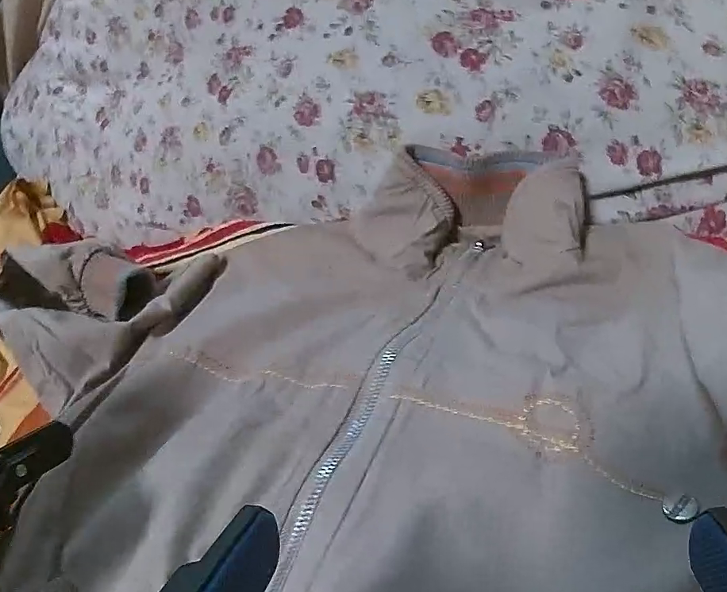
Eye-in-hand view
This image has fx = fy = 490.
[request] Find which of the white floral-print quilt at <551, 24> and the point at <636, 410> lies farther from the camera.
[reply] white floral-print quilt at <551, 24>
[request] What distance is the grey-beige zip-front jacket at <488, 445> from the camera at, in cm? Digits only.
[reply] 19.4
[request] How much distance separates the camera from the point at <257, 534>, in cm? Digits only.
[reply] 9.6
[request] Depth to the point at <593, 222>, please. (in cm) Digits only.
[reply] 33.0
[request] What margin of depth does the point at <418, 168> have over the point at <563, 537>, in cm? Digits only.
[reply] 21.1
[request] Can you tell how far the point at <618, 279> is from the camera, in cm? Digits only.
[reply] 25.8
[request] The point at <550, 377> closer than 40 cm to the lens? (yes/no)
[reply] yes
